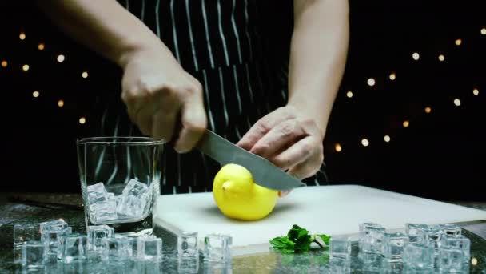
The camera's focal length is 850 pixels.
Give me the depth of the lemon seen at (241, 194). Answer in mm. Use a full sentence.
In this image, the depth of the lemon seen at (241, 194) is roughly 961 mm.
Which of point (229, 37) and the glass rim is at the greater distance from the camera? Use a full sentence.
Between point (229, 37) and the glass rim, the one lying at greater depth is point (229, 37).
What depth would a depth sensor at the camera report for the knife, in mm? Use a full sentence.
The z-distance from the camera to the knife is 937 mm.
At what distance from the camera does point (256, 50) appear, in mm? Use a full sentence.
The distance between the lens and point (256, 50) is 1270 mm.
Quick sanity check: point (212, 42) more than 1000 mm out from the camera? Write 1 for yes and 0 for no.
1
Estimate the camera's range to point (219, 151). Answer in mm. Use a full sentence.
The camera is separated from point (219, 151) by 949 mm.
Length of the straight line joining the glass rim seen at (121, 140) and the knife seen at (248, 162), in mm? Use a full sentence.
Between the glass rim seen at (121, 140) and the knife seen at (248, 162), the distance is 141 mm.
